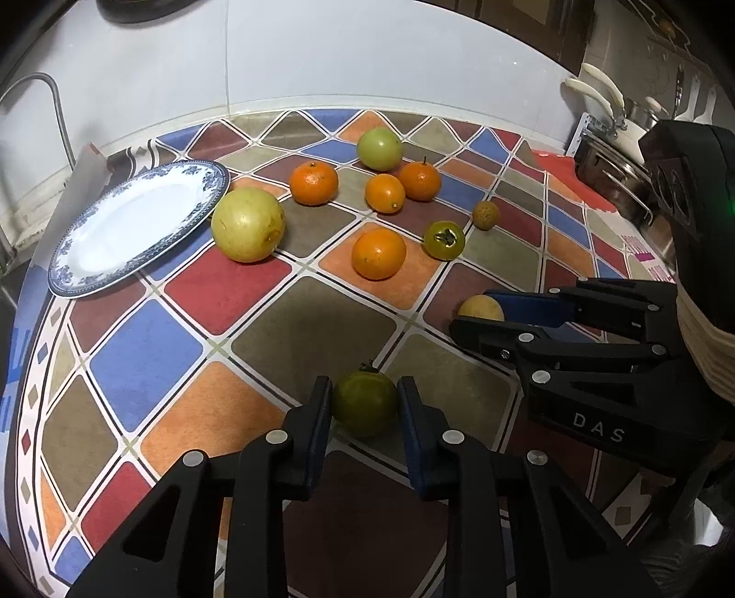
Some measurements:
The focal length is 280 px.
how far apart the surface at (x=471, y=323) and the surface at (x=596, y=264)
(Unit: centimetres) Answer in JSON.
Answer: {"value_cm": 24.9}
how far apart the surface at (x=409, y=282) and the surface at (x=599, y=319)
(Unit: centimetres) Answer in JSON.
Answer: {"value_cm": 12.3}
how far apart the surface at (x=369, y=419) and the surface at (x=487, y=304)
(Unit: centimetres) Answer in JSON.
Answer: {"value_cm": 9.3}
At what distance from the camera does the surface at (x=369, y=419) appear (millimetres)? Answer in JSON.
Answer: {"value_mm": 109}
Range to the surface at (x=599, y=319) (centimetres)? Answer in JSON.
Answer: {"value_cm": 11.6}
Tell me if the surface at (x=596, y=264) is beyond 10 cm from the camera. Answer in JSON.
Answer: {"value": true}
